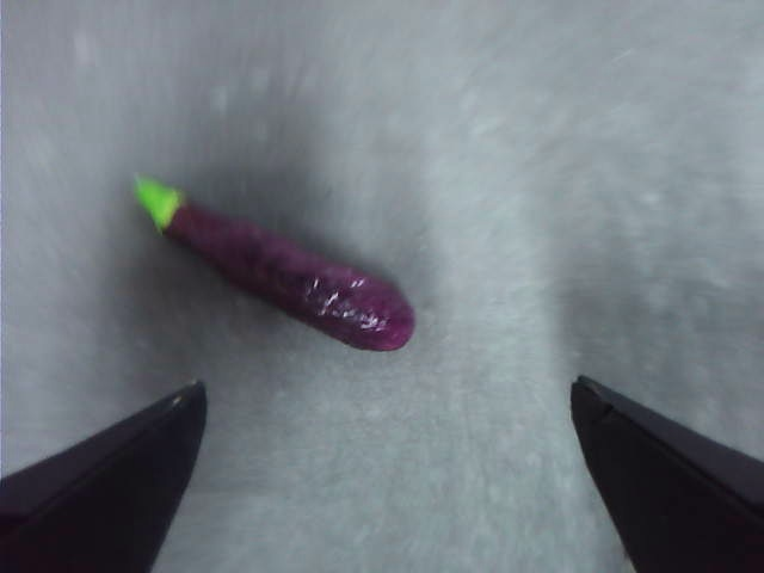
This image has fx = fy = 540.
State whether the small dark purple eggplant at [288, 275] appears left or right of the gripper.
left
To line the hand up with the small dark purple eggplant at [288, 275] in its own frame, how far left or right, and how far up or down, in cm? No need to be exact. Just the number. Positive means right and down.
(-6, 3)
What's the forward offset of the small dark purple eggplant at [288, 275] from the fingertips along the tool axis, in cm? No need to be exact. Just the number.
17
